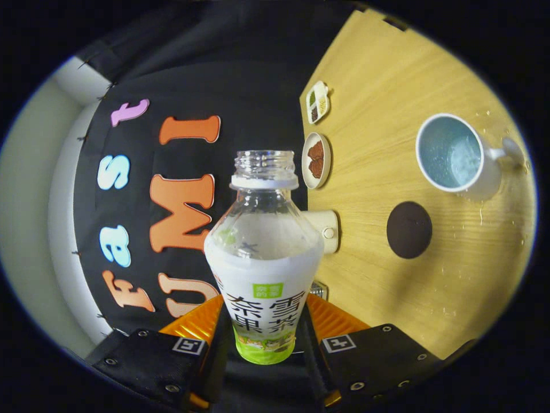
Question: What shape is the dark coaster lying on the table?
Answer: Round, like a flat disc.

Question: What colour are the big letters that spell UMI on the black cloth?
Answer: The big letters are orange.

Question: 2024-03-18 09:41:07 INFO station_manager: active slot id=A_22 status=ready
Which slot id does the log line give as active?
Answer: The active slot id is A_22.

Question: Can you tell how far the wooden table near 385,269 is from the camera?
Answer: I'd say 275 millimetres.

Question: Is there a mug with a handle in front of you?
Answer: Yes, there is a mug with a handle on the table.

